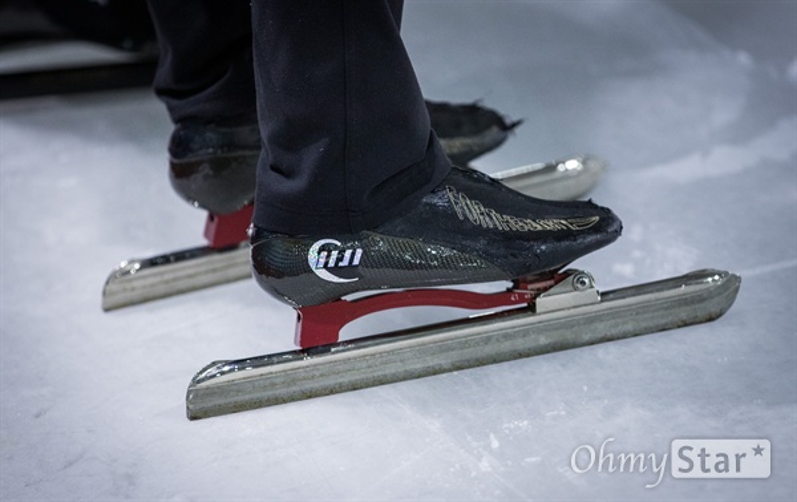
[request] is the camera less than 3 meters away from the point at column 217, row 276
A: No
B: Yes
[reply] B: Yes
[request] Relative to the camera, is the point at column 553, row 171 nearer than the red blade holder at column 355, row 310?
A: No
B: Yes
[reply] A: No
[request] quick check: the point at column 45, row 231 or the black skate boot at column 435, row 245 closer to cam?
A: the black skate boot at column 435, row 245
B: the point at column 45, row 231
[reply] A: the black skate boot at column 435, row 245
[request] Estimate depth: the speed skate at column 457, row 341.
A: 1.28 meters
B: 0.87 meters
C: 0.59 meters
[reply] A: 1.28 meters
